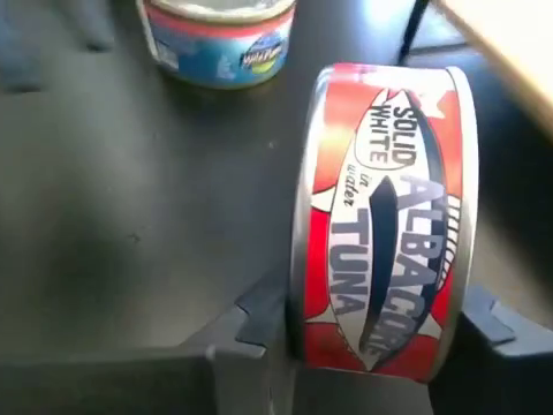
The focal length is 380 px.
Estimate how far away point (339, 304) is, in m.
0.07
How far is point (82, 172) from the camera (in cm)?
15.8
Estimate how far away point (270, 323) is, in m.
0.07
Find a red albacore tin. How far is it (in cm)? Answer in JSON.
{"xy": [387, 195], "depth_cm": 6.9}
